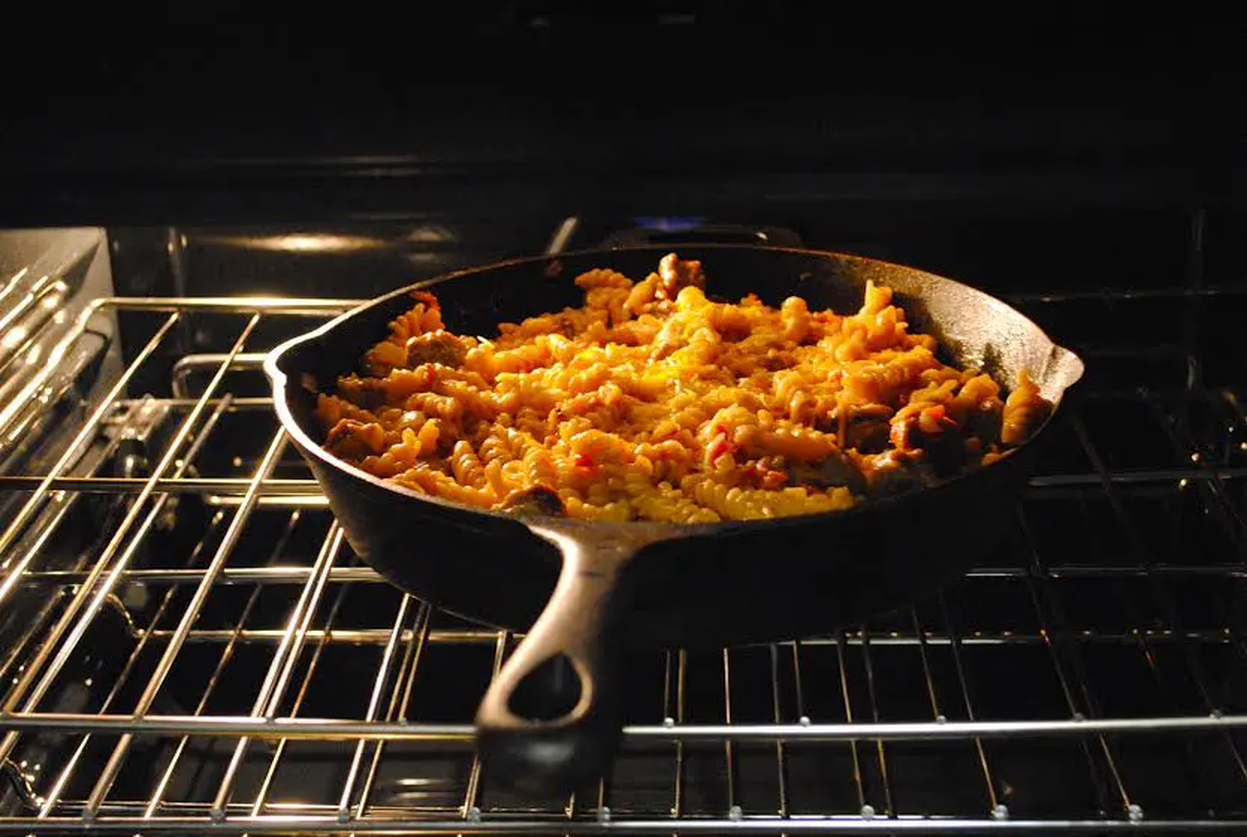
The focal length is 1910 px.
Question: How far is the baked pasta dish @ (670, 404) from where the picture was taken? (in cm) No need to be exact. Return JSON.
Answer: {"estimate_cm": 71}

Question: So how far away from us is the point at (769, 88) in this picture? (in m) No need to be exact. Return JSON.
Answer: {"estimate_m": 0.73}

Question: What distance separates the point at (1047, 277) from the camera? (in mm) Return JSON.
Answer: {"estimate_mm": 867}

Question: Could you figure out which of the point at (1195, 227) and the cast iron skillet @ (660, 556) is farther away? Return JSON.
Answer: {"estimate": "point at (1195, 227)"}

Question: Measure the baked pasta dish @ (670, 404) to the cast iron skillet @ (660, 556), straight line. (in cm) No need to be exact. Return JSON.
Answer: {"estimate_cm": 17}

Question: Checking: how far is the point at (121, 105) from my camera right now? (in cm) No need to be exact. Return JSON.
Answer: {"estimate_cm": 73}

